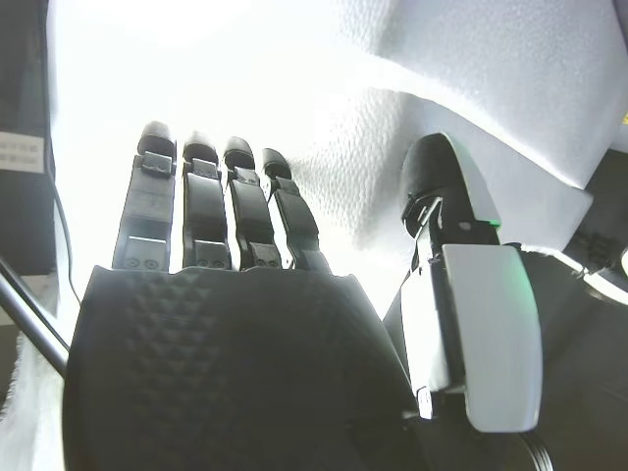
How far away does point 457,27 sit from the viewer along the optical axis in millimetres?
165

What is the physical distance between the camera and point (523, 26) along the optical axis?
0.637 ft

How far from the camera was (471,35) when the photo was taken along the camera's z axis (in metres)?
0.173

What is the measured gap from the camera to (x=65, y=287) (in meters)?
0.402

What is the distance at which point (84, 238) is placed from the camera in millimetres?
376
